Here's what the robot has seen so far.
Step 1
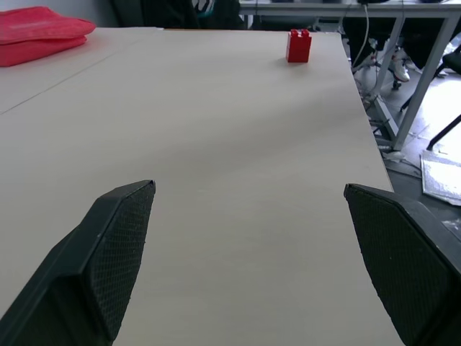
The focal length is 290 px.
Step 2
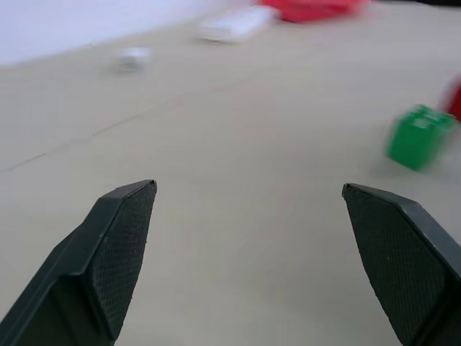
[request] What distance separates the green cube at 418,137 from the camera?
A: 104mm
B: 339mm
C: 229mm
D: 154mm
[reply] C: 229mm
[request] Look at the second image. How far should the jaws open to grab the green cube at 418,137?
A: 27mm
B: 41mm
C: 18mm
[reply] B: 41mm
